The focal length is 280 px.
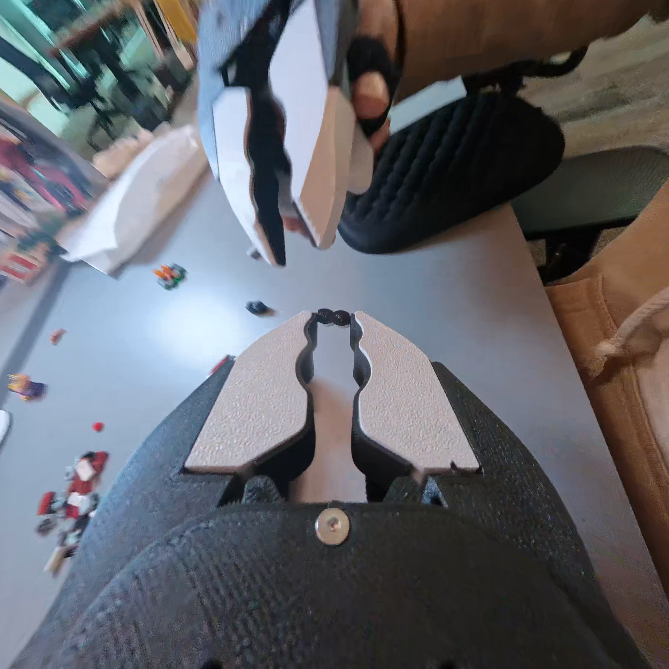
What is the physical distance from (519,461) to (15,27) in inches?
227.70

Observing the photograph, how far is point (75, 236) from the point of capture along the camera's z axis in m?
0.443

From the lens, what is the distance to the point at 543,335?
16.9 centimetres

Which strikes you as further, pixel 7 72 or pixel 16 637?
pixel 7 72

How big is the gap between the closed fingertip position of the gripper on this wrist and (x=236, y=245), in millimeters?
218

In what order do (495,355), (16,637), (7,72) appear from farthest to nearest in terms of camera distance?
(7,72) > (16,637) > (495,355)

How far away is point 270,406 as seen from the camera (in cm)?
7.8

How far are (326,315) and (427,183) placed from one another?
15.8cm

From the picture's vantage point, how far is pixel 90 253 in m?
0.375

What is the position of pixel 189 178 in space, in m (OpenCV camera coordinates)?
(-0.207, -0.223, 0.400)

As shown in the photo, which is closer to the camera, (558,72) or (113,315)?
(113,315)

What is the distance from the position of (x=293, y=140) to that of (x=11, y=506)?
395mm

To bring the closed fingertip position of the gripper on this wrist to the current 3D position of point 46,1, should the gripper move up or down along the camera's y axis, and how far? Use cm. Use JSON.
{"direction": "up", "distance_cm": 345.2}

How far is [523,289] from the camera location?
0.185 m

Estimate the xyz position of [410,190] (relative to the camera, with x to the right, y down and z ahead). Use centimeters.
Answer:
(6.2, -11.8, 22.9)

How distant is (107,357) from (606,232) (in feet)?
1.818

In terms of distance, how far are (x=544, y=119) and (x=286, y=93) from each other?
22.0 cm

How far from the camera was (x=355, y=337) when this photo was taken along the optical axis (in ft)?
0.382

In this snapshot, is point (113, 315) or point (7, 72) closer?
point (113, 315)

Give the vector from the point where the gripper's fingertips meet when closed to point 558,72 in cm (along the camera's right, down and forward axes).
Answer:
(59.0, -67.8, 59.4)

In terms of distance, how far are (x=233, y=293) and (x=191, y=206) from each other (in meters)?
0.195

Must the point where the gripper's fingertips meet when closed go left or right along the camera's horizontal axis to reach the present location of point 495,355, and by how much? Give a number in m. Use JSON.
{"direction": "right", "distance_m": 0.100}

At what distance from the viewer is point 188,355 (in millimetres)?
264

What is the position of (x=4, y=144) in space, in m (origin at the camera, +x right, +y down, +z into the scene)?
(-0.456, -0.263, 0.388)

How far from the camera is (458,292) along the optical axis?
0.199 meters

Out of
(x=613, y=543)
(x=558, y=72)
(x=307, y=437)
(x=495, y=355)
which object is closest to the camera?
(x=307, y=437)

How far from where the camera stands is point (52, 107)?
3148 mm
